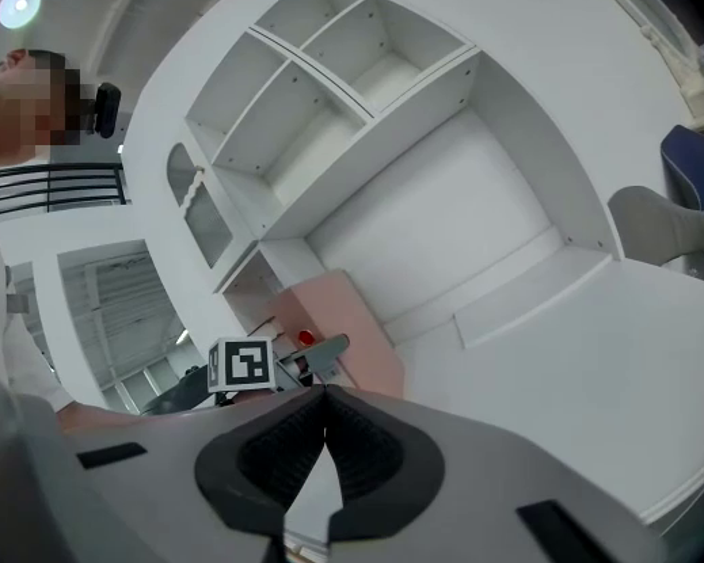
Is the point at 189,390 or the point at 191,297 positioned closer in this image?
the point at 189,390

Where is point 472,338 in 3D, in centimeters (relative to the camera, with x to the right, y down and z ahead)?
(27.7, 12.7, 43.3)

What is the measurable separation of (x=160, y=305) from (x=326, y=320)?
401.2 cm

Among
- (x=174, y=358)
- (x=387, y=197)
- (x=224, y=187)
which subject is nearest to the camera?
(x=224, y=187)

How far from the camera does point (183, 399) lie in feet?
1.934

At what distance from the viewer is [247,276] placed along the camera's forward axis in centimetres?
64.0

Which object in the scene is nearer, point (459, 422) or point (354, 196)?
point (459, 422)

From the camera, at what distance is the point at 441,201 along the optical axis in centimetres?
57.1

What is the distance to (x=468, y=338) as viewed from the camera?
17.48 inches

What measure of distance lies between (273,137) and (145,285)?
294.8cm

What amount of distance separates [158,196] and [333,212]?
4.591 feet

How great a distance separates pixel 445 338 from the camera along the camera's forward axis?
537 mm

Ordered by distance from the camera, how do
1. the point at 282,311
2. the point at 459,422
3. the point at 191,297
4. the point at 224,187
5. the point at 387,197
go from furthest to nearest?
the point at 191,297 → the point at 387,197 → the point at 224,187 → the point at 282,311 → the point at 459,422

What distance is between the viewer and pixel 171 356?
4.854m

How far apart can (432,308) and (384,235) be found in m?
0.276

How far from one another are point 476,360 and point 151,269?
10.350ft

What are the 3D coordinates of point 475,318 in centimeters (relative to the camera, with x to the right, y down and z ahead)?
(32.6, 9.4, 50.4)

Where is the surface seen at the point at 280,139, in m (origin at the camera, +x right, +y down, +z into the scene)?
(-0.238, -0.502, 0.605)

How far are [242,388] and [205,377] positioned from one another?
780 millimetres

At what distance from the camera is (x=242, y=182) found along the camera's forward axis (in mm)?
585

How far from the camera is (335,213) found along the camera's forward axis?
0.683 metres

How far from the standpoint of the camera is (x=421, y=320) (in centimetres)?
65.4

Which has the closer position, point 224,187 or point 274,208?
point 224,187
